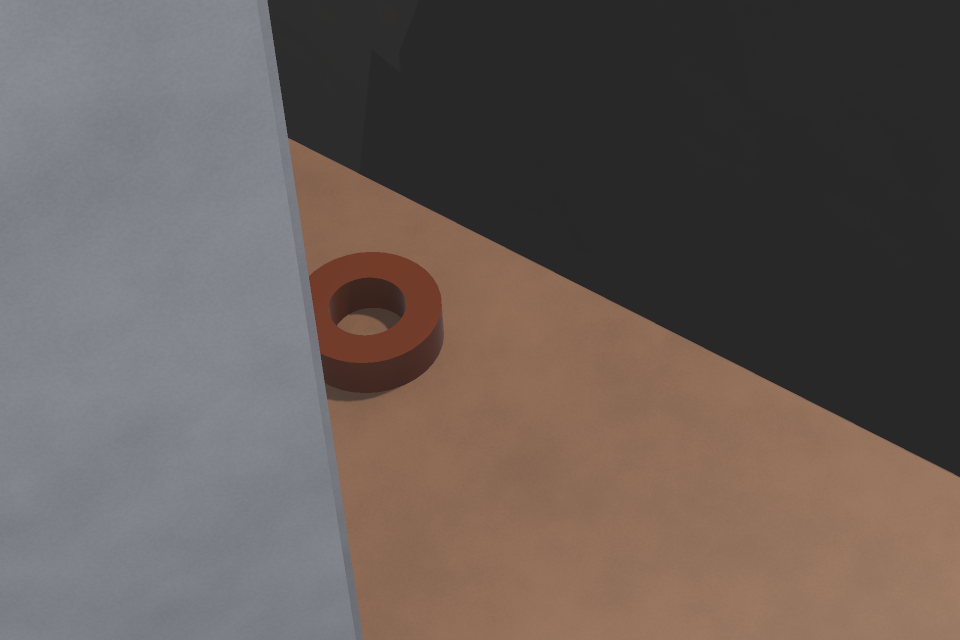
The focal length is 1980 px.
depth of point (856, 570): 744 millimeters
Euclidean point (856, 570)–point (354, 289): 238 millimeters
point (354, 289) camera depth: 831 millimeters
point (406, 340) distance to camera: 803 millimeters
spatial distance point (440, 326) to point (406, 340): 19 millimeters
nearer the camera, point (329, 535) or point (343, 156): point (329, 535)
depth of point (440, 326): 816 millimeters
